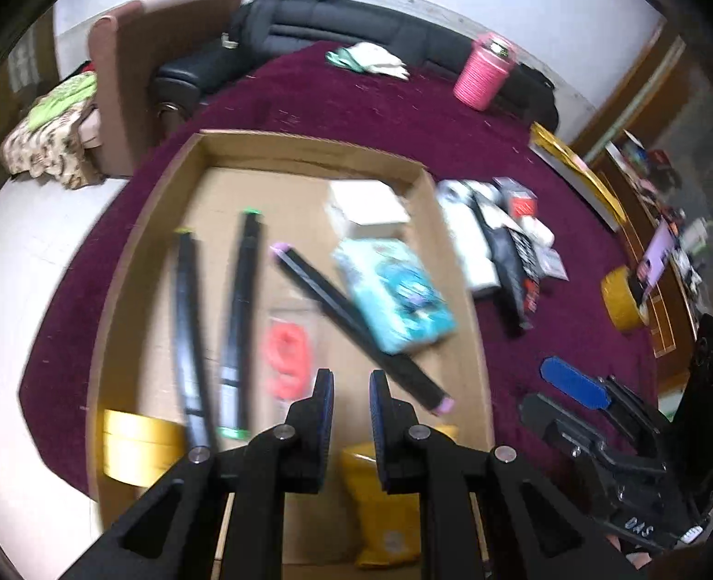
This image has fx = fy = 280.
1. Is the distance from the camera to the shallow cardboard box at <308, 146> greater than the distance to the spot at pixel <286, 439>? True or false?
true
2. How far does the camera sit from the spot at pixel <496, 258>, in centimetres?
Somewhere near 21.4 centimetres.
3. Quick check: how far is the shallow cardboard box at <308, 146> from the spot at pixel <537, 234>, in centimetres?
25.6 centimetres or so.
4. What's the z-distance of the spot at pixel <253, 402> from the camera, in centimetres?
Somewhere near 13.5 centimetres.
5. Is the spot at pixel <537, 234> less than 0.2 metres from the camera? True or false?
false
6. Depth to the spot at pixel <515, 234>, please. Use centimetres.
Close to 22.3 centimetres.
